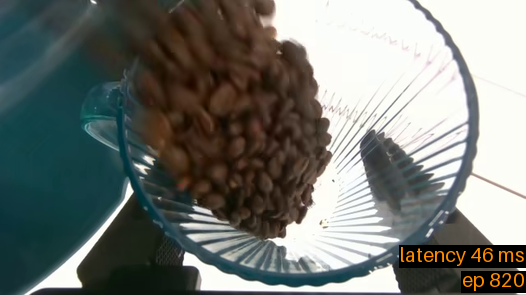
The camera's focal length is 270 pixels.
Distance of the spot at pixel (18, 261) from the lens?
11.4 centimeters
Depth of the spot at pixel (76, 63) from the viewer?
15.5 centimeters
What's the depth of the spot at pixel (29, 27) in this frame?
13.2 centimeters
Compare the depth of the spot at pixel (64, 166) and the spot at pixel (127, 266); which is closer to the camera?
the spot at pixel (127, 266)
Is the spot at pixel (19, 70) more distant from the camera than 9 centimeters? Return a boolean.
true
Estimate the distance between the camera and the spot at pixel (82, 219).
13.4 centimeters
